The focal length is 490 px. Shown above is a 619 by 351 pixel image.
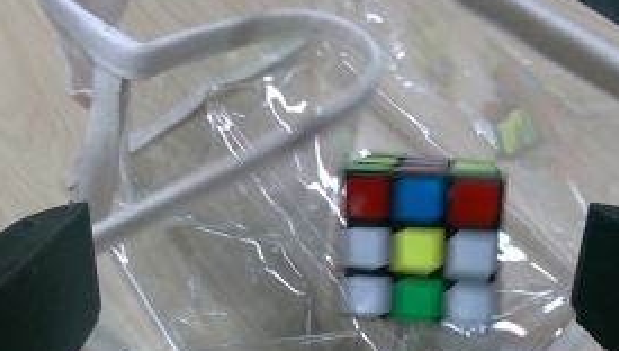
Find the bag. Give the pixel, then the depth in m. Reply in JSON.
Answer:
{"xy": [264, 253], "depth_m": 0.264}

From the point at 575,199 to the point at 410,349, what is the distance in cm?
13.3

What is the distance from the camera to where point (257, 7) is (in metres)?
0.356

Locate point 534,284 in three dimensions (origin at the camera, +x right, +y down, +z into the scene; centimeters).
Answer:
(11.8, 5.7, 25.9)

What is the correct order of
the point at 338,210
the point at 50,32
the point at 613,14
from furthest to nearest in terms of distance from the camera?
the point at 613,14 → the point at 50,32 → the point at 338,210

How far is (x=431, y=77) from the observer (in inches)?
12.83

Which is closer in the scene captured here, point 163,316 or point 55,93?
point 163,316

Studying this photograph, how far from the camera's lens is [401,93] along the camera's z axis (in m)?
0.319

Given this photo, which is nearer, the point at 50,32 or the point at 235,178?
the point at 235,178

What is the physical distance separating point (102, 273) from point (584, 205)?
0.272 meters

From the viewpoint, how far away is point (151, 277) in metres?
0.258

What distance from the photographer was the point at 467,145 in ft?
0.982

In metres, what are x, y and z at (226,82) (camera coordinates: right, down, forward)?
(-0.055, -0.061, 0.319)

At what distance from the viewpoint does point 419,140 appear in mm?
301

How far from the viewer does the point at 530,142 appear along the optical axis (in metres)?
0.303

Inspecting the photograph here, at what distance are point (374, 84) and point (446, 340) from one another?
0.536 ft

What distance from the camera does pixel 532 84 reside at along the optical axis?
32.5 cm

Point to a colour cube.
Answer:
(422,241)

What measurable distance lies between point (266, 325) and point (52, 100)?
0.206 meters
